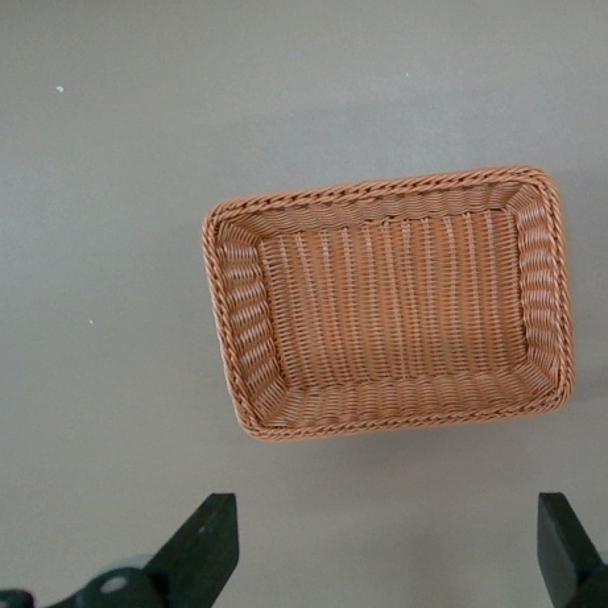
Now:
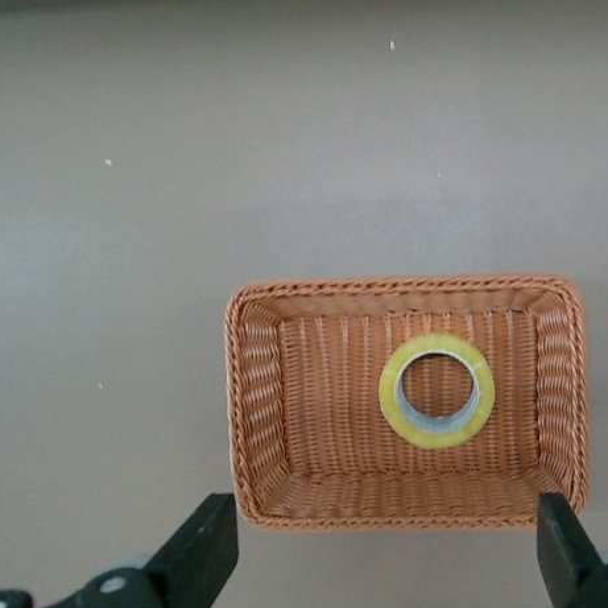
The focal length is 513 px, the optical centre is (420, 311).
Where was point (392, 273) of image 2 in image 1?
[365, 179]
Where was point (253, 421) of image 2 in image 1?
[244, 340]
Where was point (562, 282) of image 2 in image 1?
[537, 173]
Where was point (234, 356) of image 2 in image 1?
[216, 277]
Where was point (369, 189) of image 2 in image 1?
[334, 94]
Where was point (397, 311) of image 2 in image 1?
[375, 220]
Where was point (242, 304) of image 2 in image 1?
[216, 223]
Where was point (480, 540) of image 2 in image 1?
[476, 434]
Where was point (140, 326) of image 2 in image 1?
[119, 258]
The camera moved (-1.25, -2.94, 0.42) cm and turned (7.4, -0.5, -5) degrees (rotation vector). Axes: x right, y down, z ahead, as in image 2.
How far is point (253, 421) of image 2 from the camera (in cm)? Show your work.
In image 1: (244, 340)
Lens distortion: small
With the camera's turn undone = (244, 340) rotated by (-7.4, 0.5, 5) degrees = (242, 391)
Parallax in y = 391 - 421 = -30 px
Pixels from centre = 391 - 311 = 80 px
Depth = (focal length * move down - pixels from centre * move ahead) / parallax = (513 * (-2.94) - 80 * 0.42) / (-30) = (-1508.22 - 33.6) / (-30) = -1541.82 / (-30) = 51.4 cm
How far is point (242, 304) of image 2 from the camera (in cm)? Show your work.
In image 1: (216, 223)
Lens distortion: small
With the camera's turn undone = (216, 223) rotated by (-7.4, 0.5, 5) degrees = (230, 273)
Parallax in y = 273 - 304 = -31 px
Pixels from centre = 273 - 311 = -38 px
Depth = (focal length * move down - pixels from centre * move ahead) / parallax = (513 * (-2.94) - (-38) * 0.42) / (-31) = (-1508.22 - (-15.96)) / (-31) = -1492.26 / (-31) = 48.1 cm
